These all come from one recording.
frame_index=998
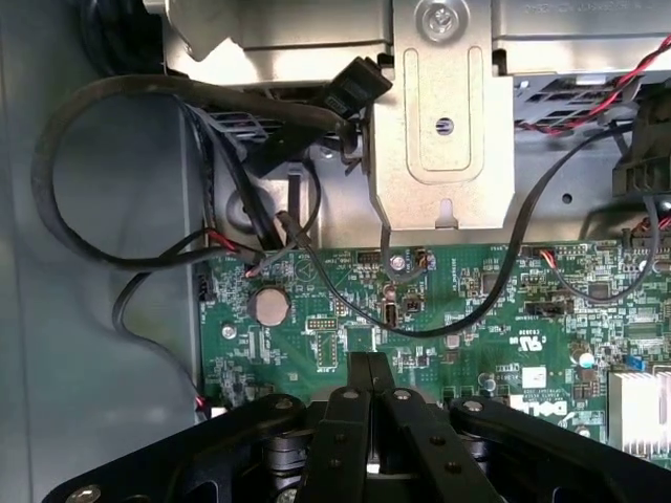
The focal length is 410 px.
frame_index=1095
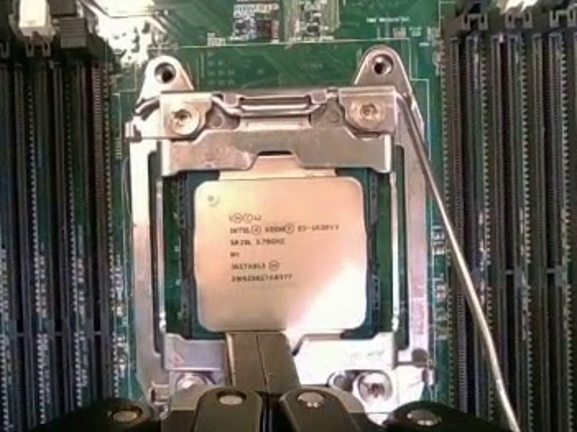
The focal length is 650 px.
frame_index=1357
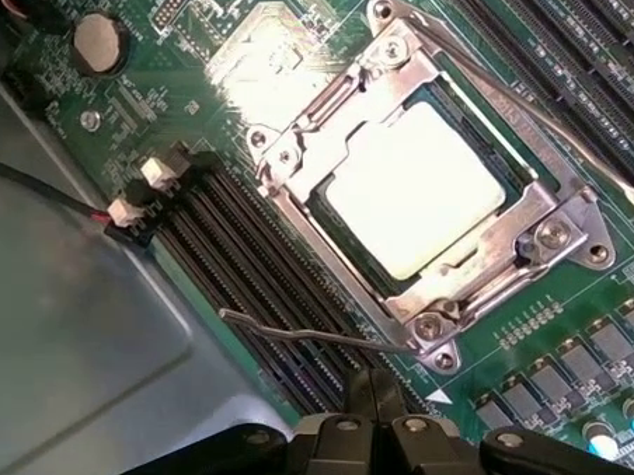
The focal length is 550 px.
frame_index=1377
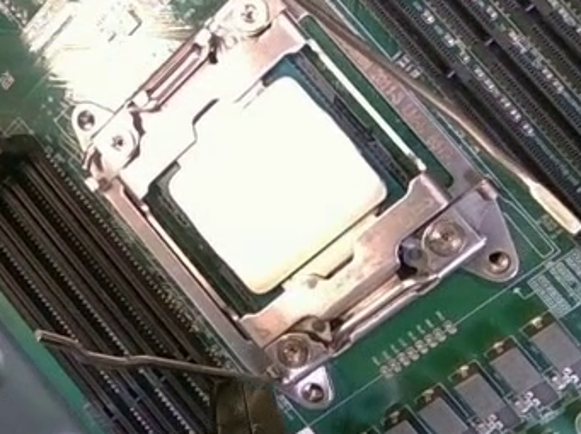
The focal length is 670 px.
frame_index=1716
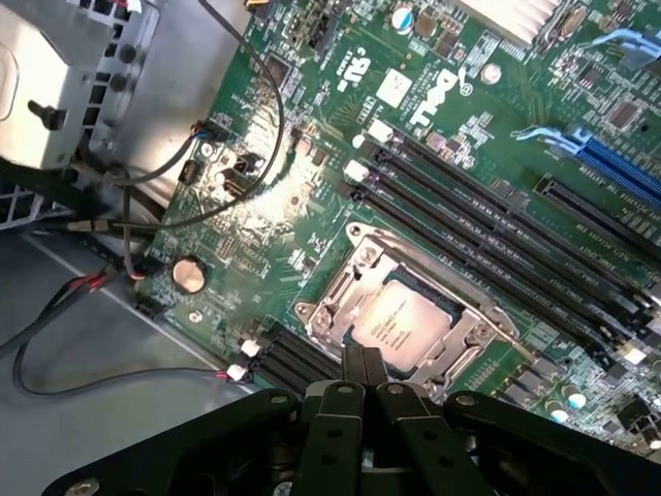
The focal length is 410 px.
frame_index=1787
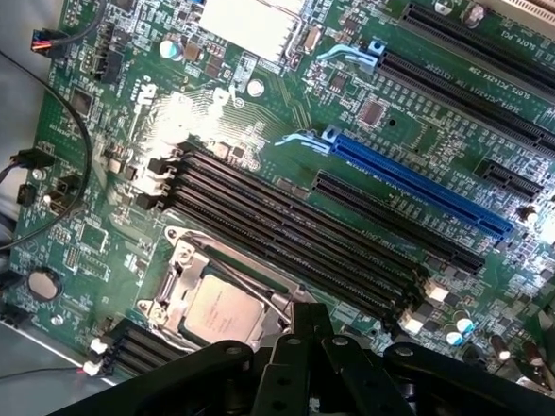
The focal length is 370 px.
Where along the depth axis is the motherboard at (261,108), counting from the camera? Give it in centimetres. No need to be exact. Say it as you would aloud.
eighteen centimetres
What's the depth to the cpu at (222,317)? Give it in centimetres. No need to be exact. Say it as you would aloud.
twenty-one centimetres
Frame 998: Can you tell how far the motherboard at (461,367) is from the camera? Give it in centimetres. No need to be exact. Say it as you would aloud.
twenty-three centimetres
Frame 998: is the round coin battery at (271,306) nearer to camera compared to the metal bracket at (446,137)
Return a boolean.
false
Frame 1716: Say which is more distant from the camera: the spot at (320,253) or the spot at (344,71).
the spot at (320,253)
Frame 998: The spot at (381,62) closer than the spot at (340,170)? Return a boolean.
true
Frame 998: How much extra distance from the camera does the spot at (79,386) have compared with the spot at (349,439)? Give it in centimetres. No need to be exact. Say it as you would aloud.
four centimetres
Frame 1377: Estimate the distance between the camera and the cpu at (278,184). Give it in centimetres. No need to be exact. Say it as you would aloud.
sixteen centimetres
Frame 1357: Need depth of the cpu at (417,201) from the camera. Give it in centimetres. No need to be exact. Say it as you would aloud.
sixteen centimetres
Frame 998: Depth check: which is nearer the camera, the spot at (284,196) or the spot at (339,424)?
the spot at (339,424)
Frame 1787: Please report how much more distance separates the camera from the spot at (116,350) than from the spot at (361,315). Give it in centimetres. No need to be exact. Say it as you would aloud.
three centimetres
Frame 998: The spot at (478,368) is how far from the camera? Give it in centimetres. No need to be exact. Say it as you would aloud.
twenty-three centimetres
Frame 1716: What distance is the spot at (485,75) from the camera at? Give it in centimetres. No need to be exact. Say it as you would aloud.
seventeen centimetres
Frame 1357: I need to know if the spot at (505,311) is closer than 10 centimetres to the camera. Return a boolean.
false
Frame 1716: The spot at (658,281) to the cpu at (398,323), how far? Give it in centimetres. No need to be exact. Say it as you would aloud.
twelve centimetres
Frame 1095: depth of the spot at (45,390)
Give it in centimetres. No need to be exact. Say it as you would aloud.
seventeen centimetres
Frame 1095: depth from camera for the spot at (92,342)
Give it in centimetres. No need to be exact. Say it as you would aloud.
seventeen centimetres
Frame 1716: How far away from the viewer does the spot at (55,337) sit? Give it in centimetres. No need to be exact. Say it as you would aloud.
twenty-one centimetres
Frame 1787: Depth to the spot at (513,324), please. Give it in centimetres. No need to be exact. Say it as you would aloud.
nineteen centimetres
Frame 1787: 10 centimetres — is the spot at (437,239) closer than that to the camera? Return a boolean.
false
